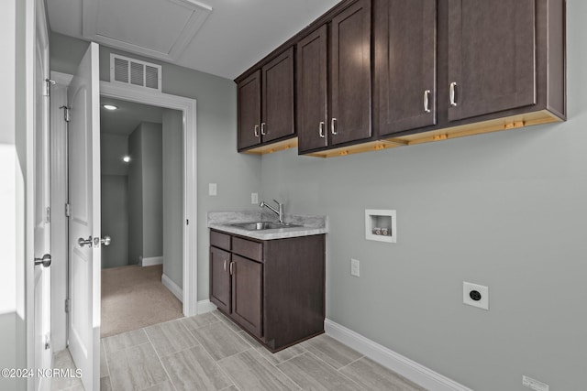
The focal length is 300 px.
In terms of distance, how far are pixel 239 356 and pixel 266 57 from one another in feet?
8.11

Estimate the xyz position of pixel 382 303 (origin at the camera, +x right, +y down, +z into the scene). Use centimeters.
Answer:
(61, 75, 205)

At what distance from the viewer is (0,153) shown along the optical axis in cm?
85

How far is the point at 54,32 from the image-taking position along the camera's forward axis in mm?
2271

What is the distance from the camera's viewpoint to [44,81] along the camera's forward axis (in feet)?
5.96

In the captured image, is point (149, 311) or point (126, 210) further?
point (126, 210)

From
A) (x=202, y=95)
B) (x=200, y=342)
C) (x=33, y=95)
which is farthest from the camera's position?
(x=202, y=95)

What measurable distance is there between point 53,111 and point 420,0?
8.49ft

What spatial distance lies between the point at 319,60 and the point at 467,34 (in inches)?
39.9

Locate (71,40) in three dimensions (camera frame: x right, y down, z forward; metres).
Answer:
(-1.75, -1.23, 2.34)

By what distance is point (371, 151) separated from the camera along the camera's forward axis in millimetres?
2129

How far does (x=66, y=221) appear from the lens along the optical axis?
230cm

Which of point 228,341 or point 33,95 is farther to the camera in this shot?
point 228,341

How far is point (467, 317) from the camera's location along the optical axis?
1.60 meters

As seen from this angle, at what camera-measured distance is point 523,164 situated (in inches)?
55.2

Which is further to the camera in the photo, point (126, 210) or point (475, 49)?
point (126, 210)

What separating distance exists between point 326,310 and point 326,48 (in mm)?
2042

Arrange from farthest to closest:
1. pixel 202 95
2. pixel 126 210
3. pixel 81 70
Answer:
pixel 126 210
pixel 202 95
pixel 81 70

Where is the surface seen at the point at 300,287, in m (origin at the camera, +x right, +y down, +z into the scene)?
(0.05, 0.72, 2.33)

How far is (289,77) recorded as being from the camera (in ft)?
7.98

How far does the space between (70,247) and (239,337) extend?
4.93ft

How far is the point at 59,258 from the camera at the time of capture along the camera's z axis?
89.0 inches

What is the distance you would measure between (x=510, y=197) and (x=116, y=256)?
6.31 meters
